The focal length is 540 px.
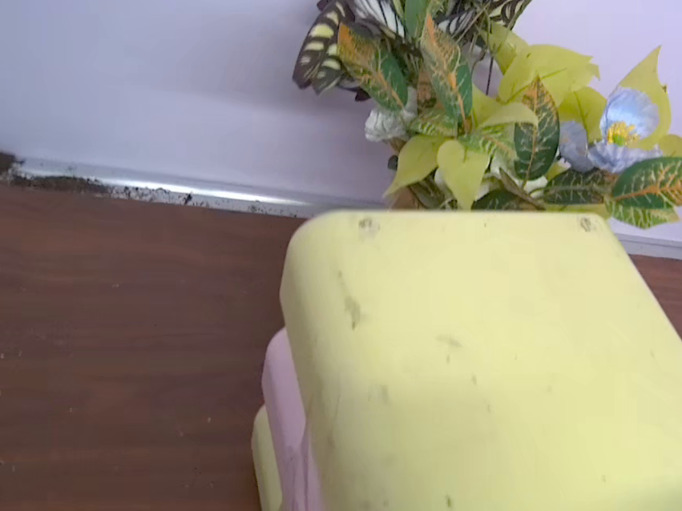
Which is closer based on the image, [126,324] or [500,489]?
[500,489]

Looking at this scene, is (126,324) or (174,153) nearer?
(126,324)

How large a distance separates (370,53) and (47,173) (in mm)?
338

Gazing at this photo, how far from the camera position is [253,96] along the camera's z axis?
0.538 metres

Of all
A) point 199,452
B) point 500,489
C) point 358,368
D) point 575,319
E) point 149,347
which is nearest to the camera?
point 500,489

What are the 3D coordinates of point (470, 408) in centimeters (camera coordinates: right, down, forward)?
(5.0, 5.5, 19.8)

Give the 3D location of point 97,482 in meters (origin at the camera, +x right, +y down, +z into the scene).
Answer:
(-0.150, 0.137, 0.383)

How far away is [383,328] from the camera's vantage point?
0.213 meters

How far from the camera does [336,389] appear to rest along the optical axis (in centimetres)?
20.8

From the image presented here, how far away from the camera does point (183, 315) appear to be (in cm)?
47.7

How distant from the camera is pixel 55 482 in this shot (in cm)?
38.0

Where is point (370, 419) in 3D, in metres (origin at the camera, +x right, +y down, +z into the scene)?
(0.012, 0.056, 0.195)

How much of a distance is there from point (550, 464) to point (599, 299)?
93mm

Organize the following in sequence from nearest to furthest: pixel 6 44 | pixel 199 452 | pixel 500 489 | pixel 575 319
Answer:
pixel 500 489
pixel 575 319
pixel 199 452
pixel 6 44

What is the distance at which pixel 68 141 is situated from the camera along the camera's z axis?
56.3 cm

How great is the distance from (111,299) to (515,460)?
1.220 ft

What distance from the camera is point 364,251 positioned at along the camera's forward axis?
235mm

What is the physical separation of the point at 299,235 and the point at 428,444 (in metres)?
0.106

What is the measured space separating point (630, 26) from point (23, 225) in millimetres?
563

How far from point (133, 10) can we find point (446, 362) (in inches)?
15.86

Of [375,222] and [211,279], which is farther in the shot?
[211,279]

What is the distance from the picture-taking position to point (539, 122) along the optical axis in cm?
35.9

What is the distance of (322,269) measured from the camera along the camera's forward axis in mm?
231
